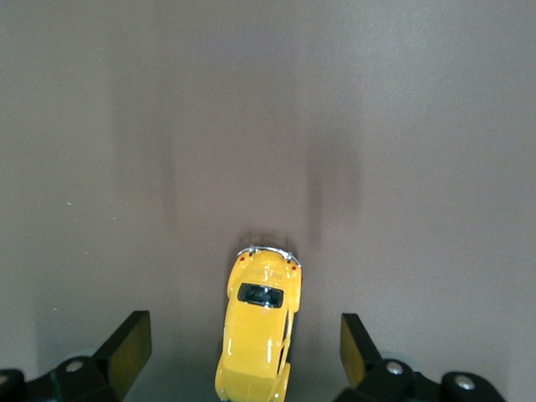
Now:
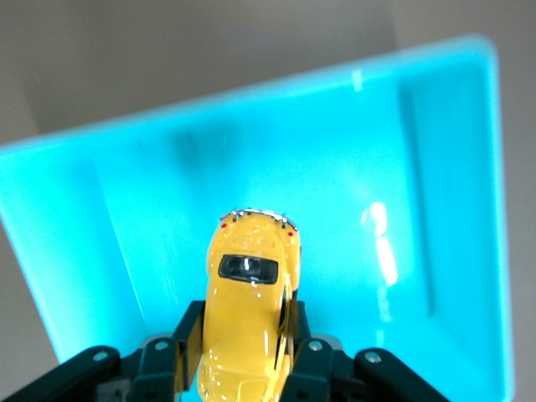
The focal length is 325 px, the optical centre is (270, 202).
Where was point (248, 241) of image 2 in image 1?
moved
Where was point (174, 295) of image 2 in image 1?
out of view
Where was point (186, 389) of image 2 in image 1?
on the gripper
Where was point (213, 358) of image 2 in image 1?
moved
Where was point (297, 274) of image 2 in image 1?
moved
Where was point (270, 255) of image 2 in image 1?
moved
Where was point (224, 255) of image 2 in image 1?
moved
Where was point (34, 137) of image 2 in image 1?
hidden
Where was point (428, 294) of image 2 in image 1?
out of view
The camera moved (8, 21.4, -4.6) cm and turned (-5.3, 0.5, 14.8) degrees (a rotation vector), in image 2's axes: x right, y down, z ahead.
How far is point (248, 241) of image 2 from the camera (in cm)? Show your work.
Match in image 1: it moved, so can't triangulate
Depth: about 15.1 cm
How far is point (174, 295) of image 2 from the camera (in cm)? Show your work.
Match in image 1: out of view, so can't triangulate
Depth: about 32.7 cm
